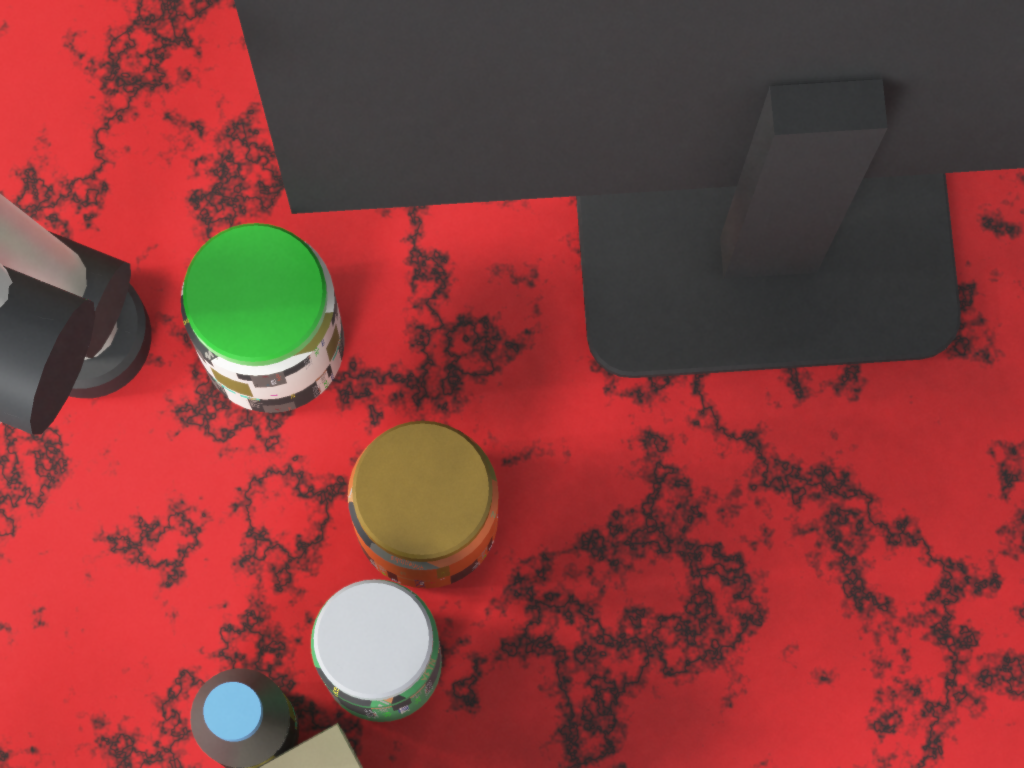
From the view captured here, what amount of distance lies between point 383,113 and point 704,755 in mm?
434

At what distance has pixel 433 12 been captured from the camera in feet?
3.62

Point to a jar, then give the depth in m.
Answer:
[424,504], 1.364 m

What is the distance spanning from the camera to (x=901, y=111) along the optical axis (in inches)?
50.58

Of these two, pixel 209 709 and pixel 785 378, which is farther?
pixel 785 378

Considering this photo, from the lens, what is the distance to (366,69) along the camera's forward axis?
3.837ft

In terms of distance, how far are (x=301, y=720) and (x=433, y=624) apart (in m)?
0.13

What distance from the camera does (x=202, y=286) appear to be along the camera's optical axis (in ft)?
4.47

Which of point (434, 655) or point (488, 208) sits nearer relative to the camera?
point (434, 655)

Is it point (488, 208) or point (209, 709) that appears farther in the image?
point (488, 208)

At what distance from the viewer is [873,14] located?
3.753ft

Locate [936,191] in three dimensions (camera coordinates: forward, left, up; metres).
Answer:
(1.498, -0.252, 0.114)

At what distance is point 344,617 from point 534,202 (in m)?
0.31

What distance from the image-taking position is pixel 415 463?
4.492 feet

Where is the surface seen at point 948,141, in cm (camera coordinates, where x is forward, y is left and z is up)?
(134.0, -23.1, 12.9)

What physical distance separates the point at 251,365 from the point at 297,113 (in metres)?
0.19

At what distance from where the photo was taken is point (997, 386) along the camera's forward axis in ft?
4.87

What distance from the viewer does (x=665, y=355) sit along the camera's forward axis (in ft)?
4.84
